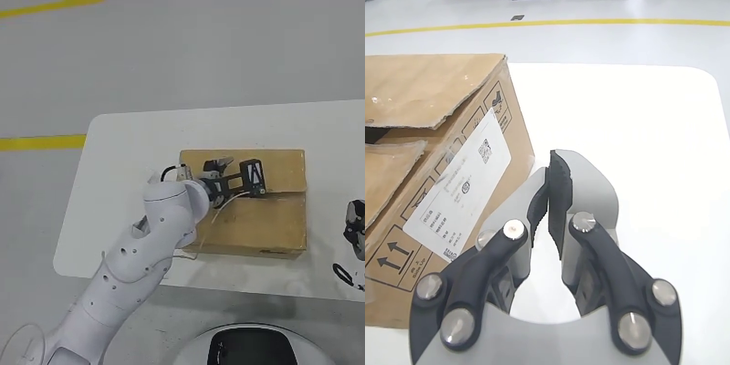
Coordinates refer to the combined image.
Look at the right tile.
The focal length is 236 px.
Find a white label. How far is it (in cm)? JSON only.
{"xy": [462, 193], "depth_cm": 20.1}
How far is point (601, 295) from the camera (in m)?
0.071
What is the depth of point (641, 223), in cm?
27.3
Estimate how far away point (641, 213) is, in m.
0.280
